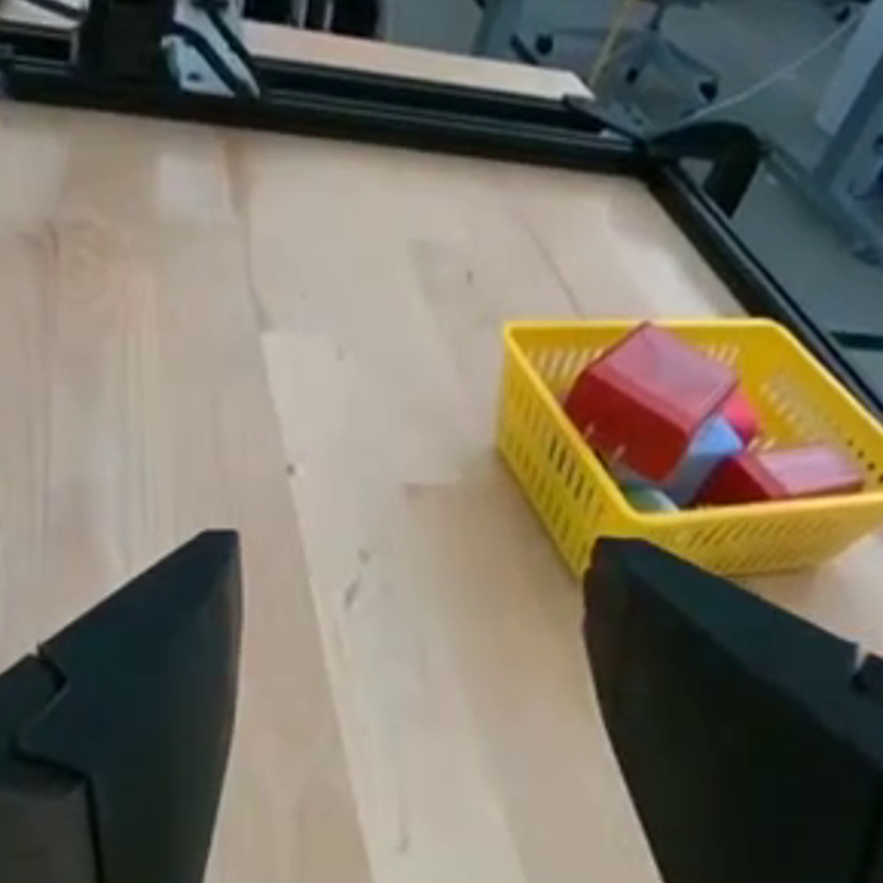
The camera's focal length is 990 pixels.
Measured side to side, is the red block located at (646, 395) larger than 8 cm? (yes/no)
no
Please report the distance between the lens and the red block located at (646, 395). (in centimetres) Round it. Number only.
36
